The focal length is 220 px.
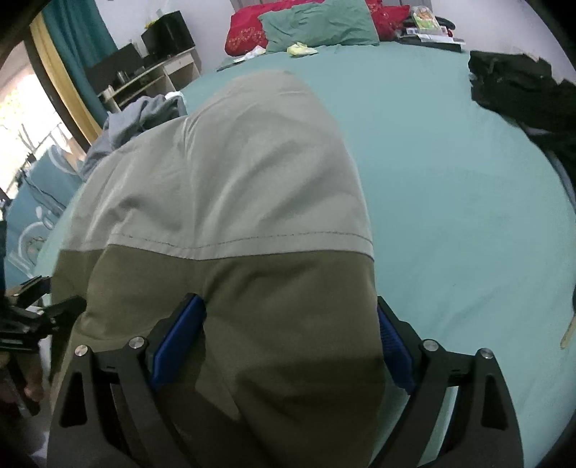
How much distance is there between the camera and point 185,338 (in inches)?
3.44

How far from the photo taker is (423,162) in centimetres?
19.0

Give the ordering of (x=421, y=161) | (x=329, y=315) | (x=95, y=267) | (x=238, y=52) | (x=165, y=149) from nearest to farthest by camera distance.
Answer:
(x=329, y=315) → (x=95, y=267) → (x=165, y=149) → (x=421, y=161) → (x=238, y=52)

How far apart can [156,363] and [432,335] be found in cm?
14.8

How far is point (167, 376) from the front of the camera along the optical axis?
0.07 m

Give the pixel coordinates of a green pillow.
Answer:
[320, 25]

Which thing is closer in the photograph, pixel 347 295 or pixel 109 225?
pixel 347 295

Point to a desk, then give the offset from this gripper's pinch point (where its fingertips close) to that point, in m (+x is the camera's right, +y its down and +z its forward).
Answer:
(151, 75), offset (-1.073, -1.343, 1.007)

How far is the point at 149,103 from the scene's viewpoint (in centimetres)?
32.3

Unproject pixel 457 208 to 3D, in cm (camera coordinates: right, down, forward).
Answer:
(14.6, -2.9, 15.2)

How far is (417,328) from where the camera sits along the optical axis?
11.7 cm

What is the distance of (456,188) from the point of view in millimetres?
163

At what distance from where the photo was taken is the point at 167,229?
13.1 centimetres

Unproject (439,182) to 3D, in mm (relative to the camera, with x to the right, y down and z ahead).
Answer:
(143, -56, 172)

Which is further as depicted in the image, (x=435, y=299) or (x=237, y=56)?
(x=237, y=56)

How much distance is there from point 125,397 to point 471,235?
0.23m

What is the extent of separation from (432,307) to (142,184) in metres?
0.22

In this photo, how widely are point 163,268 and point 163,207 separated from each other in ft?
0.14

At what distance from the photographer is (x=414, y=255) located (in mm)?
144
